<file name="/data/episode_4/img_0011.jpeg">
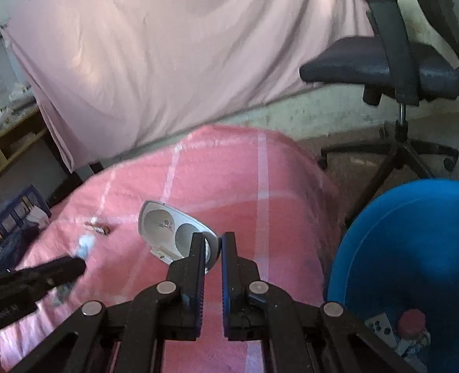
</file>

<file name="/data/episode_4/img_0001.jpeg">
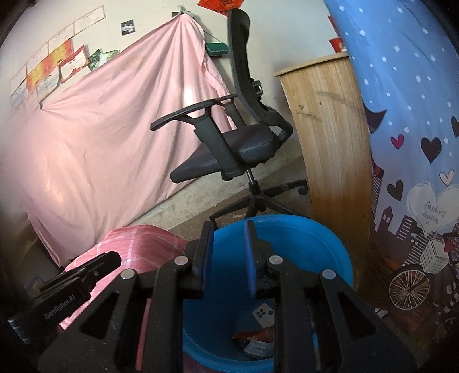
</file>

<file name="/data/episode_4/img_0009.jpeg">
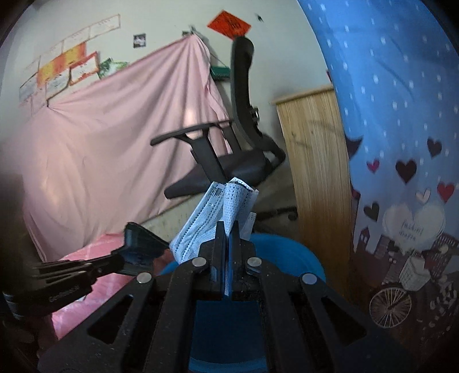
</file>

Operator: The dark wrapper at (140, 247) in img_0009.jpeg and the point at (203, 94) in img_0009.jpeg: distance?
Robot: 114.4 cm.
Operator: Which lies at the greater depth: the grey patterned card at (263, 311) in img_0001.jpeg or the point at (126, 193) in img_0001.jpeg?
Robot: The point at (126, 193) in img_0001.jpeg.
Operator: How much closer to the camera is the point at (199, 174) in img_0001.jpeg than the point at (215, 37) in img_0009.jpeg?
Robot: 43.6 cm.
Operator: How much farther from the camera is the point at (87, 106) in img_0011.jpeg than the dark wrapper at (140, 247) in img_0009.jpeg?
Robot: 92.5 cm.
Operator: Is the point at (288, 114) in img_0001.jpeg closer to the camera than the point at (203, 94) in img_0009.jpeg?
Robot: No.
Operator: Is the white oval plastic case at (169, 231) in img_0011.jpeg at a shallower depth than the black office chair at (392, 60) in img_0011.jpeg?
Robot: Yes.
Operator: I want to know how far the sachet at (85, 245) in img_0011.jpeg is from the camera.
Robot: 22.0 cm.
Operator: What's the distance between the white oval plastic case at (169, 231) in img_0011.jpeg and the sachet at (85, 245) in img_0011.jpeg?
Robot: 15.0 cm.
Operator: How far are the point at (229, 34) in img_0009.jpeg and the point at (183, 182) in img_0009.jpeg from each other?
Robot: 132.8 cm.
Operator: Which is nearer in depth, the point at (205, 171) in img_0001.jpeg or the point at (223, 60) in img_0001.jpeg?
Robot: The point at (205, 171) in img_0001.jpeg.
